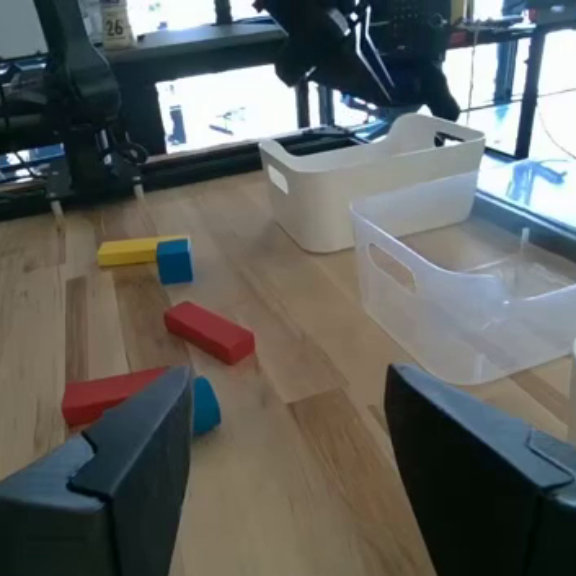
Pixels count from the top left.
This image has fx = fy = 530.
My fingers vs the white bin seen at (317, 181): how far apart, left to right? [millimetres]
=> 53 mm to the right
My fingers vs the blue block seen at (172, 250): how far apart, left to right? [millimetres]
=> 74 mm to the left
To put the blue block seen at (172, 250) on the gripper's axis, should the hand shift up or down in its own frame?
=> Down
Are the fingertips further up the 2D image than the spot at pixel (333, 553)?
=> Yep
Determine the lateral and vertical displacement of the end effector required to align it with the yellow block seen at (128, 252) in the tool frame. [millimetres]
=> 123 mm to the left; 86 mm down
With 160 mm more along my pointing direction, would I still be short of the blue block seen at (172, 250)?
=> Yep
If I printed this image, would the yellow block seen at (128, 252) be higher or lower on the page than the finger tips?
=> Higher
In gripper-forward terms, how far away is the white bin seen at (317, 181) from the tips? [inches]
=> 14.4 in
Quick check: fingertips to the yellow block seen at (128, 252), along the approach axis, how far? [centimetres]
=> 40.2 cm
